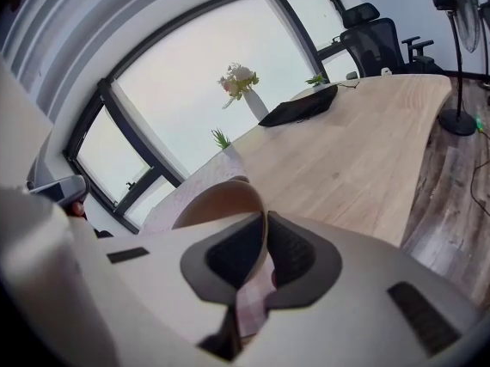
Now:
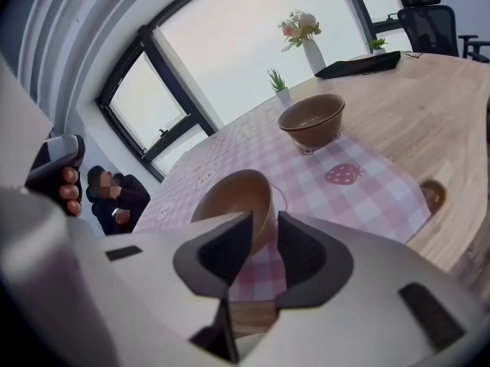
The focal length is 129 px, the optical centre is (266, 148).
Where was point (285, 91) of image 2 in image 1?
[231, 147]
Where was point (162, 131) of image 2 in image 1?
[130, 184]
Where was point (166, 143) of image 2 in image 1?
[135, 195]
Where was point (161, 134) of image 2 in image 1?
[129, 187]
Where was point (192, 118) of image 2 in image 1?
[155, 170]
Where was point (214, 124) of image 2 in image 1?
[179, 174]
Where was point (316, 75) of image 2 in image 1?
[260, 123]
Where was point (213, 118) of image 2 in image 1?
[177, 168]
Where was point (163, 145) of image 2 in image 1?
[133, 198]
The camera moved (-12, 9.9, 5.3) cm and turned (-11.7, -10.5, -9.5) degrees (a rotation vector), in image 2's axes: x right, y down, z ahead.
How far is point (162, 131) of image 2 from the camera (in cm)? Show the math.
Same point in image 1: (130, 184)
Lens distortion: too large to triangulate
Depth by eye ~ 107.1 cm
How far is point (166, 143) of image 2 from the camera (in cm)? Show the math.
Same point in image 1: (135, 195)
Lens distortion: too large to triangulate
Depth by eye ~ 108.1 cm
